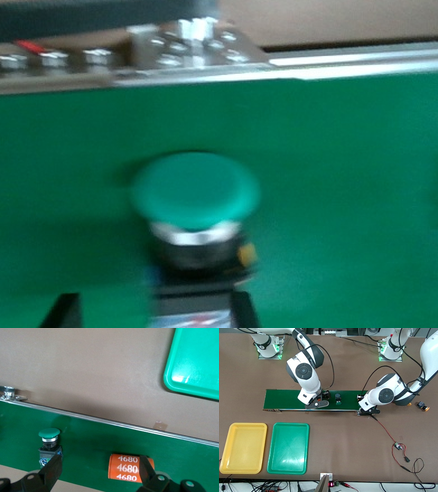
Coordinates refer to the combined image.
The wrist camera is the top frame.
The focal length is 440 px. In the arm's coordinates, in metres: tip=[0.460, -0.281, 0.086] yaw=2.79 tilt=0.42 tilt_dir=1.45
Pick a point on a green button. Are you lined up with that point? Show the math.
Green button: pixel (194, 213)
Spot straight below the gripper: (154, 300)
Gap right in the image ≈ 0.017 m
Gap up in the image ≈ 0.039 m
Image right, in the arm's axes = (cos(yaw), sin(yaw)) = (cos(2.79), sin(2.79)) = (-0.939, 0.344)
Image up, in the arm's axes = (-sin(yaw), cos(yaw)) = (-0.344, -0.939)
Move = gap right × image right + gap up × image up = 0.017 × (-0.939, 0.344) + 0.039 × (-0.344, -0.939) = (-0.029, -0.031) m
Target = tip + move = (0.460, -0.281) + (-0.029, -0.031) = (0.431, -0.312) m
Length of the move = √((-0.029)² + (-0.031)²) = 0.042 m
Lined up (within 0.02 m)? 0.042 ≥ 0.02, so no
